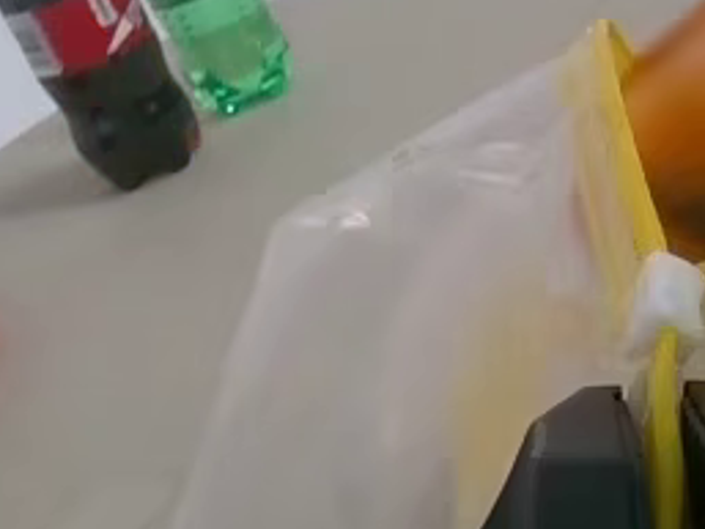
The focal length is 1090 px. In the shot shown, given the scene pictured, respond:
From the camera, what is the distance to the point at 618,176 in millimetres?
117

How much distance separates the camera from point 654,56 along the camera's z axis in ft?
0.466

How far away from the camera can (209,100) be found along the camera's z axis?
62.1 centimetres

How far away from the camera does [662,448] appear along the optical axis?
8.2cm

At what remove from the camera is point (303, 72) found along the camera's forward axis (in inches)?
25.55

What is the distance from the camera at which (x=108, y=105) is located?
1.799ft

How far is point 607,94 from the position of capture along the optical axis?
131 mm
